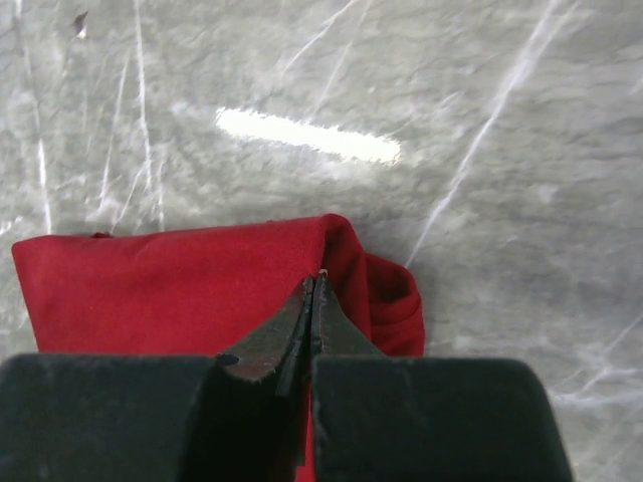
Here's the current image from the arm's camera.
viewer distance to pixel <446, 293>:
191 mm.
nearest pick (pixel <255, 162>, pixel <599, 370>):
Pixel <599, 370>.
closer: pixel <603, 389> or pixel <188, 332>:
Pixel <603, 389>.
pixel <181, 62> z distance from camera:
220 mm.
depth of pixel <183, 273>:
206 mm.
